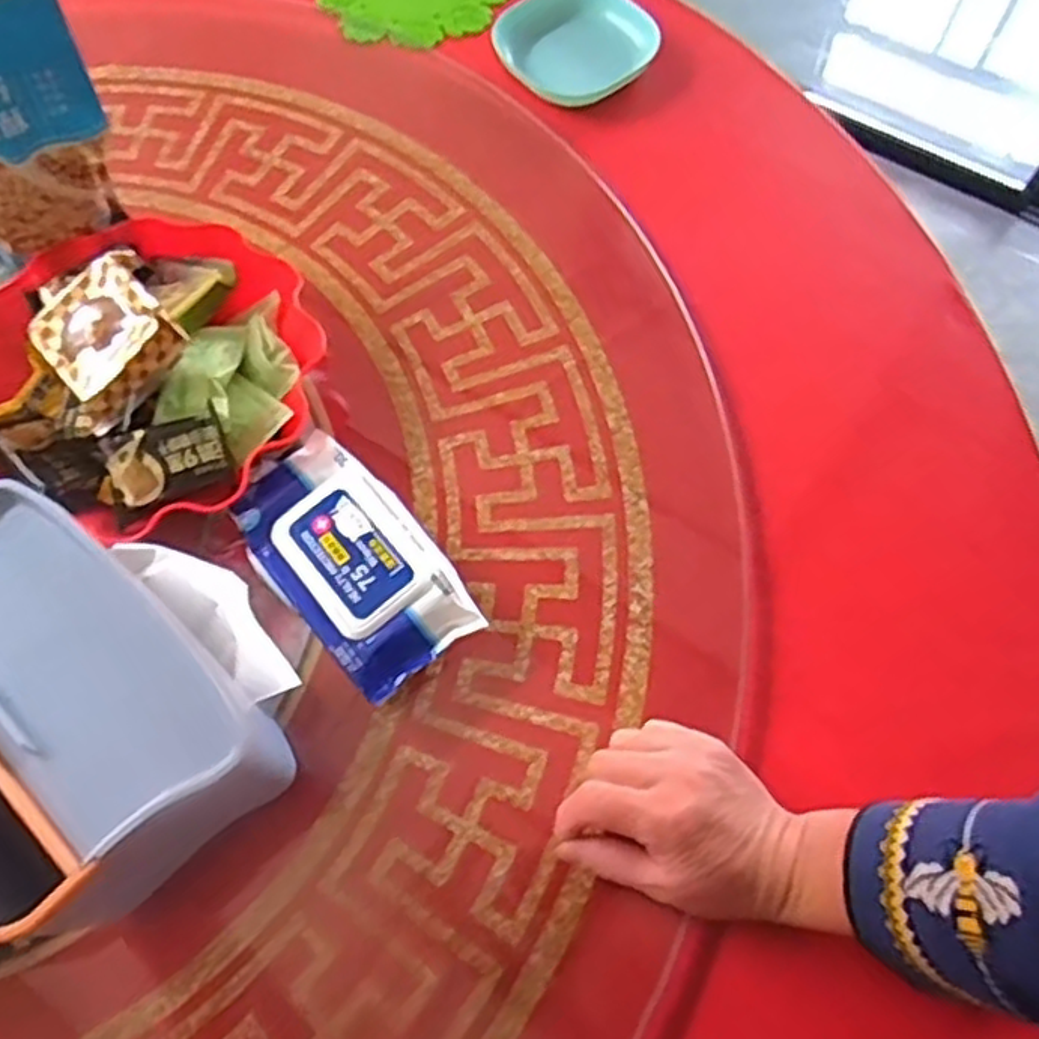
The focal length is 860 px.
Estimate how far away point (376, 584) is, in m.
0.512
